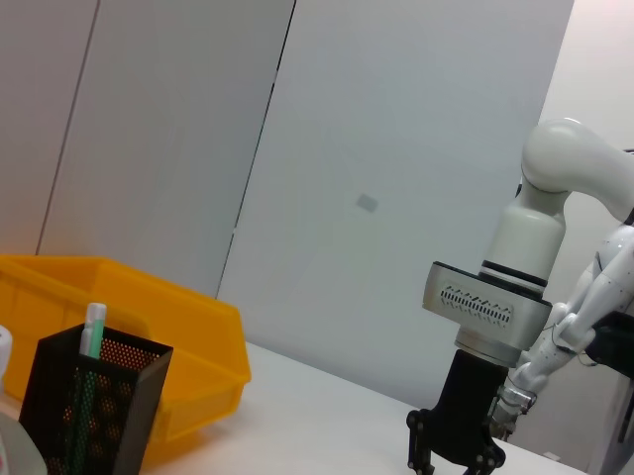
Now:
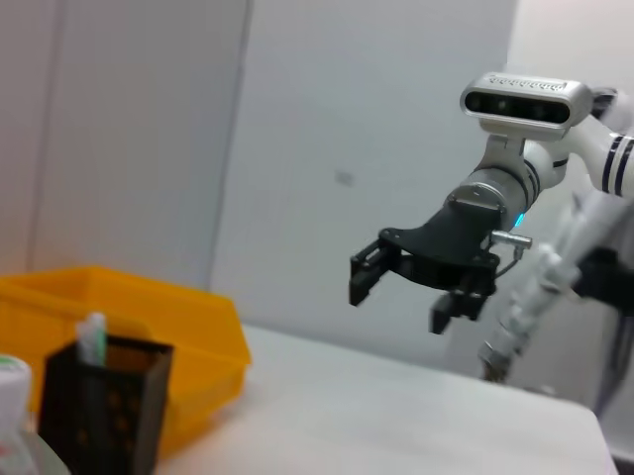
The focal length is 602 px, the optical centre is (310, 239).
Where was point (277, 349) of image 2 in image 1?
[279, 371]
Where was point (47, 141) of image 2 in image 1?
[75, 124]
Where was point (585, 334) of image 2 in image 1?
[594, 401]
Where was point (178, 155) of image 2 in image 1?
[205, 159]
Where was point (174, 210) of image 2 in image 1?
[193, 214]
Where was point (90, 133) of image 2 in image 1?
[120, 123]
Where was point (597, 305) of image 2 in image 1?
[610, 369]
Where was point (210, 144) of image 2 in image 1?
[238, 154]
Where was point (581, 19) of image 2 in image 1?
[623, 81]
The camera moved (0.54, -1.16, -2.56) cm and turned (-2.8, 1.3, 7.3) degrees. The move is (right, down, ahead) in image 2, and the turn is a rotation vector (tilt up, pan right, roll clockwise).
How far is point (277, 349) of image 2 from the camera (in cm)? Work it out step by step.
In image 1: (279, 371)
Lens distortion: small
Corrected for the turn = (279, 371) rotated by (2.8, -1.3, -7.3) degrees = (281, 344)
Shift in y = 344 - 349 = -5 px, too small to triangulate
Depth ≈ 87.6 cm
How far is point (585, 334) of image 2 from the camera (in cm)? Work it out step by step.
In image 1: (594, 401)
Lens distortion: small
Corrected for the turn = (594, 401) rotated by (2.8, -1.3, -7.3) degrees = (591, 333)
Shift in x = 591 - 585 = 6 px, too small to triangulate
Depth ≈ 243.2 cm
